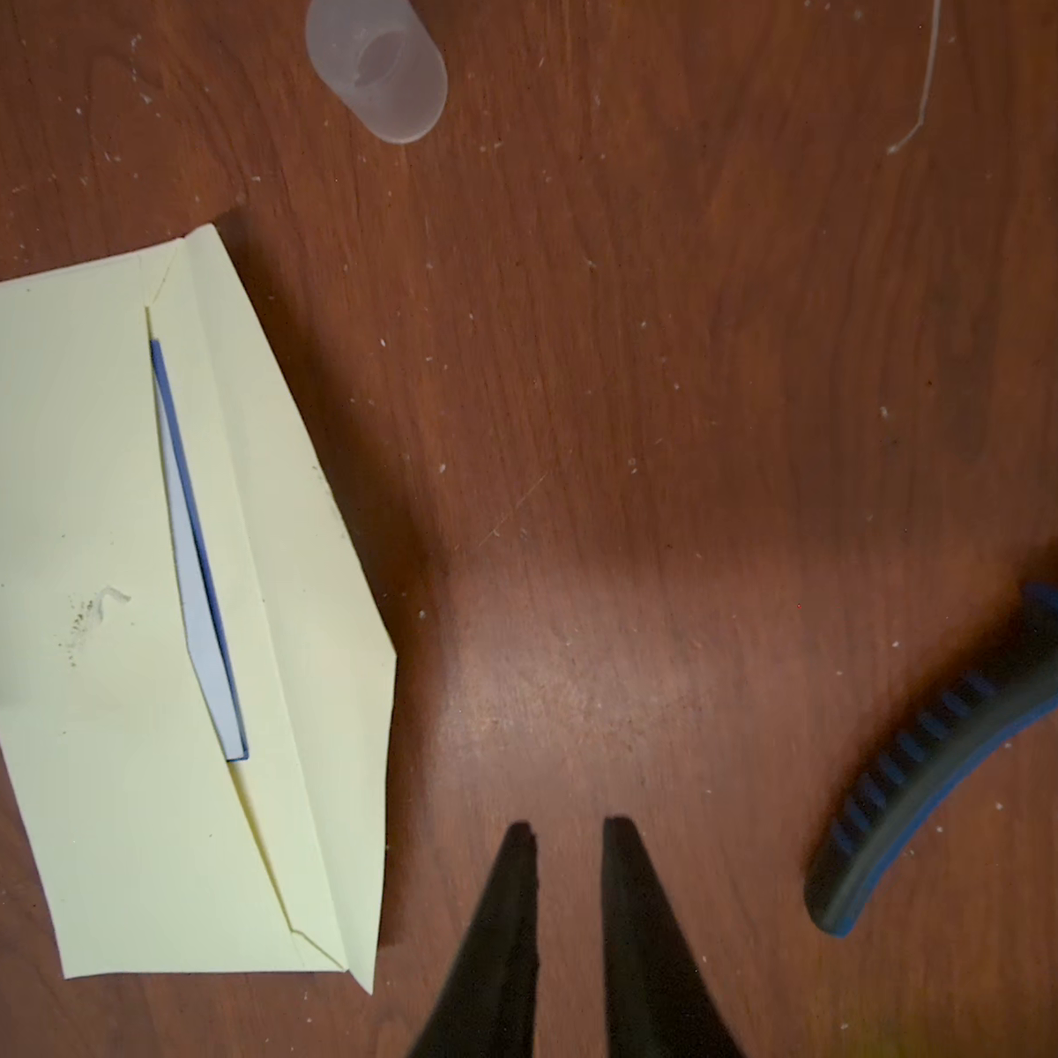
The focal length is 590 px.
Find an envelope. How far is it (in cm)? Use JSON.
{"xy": [207, 865], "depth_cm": 20.1}
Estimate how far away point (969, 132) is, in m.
0.141
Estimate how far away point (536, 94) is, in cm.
15.1
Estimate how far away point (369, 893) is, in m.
0.194
